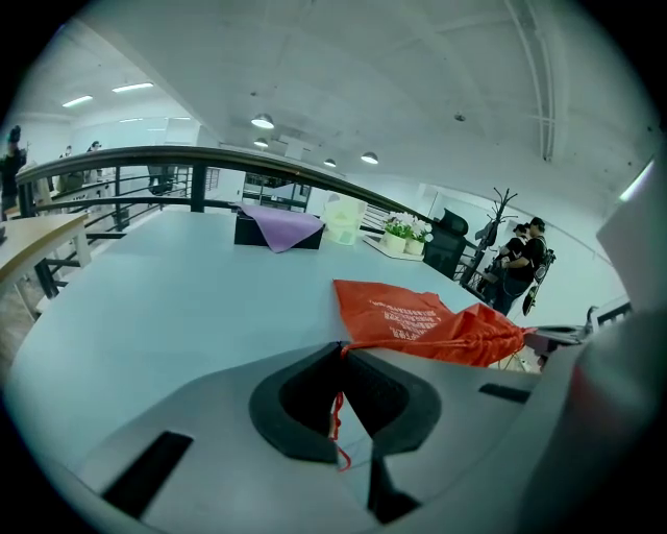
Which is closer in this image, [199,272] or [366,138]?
[199,272]

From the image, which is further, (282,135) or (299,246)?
(282,135)

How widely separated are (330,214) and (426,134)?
463.5cm

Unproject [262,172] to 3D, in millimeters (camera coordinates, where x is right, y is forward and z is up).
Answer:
(-325, 605, 413)

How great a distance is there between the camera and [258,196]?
5.455m

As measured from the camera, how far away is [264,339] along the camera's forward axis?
17.3 centimetres

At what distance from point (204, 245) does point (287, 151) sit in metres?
6.200

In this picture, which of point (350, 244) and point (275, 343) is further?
point (350, 244)

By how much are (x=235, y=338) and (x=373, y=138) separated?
18.353 feet

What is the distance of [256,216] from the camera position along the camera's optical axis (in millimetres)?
362

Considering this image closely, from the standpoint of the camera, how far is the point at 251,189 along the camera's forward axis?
5.297 meters

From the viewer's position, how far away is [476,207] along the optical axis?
3.418 meters

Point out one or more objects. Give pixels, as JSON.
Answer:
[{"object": "thin red drawstring", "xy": [338, 403]}, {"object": "bag", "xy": [421, 320]}]

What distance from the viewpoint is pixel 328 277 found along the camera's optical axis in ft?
1.176

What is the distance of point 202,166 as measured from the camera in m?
0.479

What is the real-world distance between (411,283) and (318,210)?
20.229 feet

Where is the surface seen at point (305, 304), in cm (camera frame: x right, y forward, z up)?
(-5.0, 25.7, -6.4)

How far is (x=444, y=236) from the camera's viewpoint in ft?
3.902
